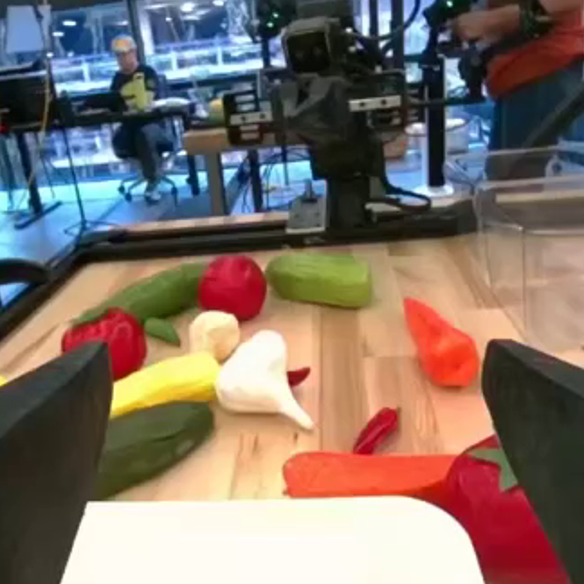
(1) If this image were shown on a transparent display and viewed from its back, is the big red pepper seen at [231, 287] to the left or right of the orange-red pepper seen at [447, 352]?
Solution: right
(2) After spinning the image half a turn, is the orange-red pepper seen at [447, 352] on the right-hand side?
Solution: no
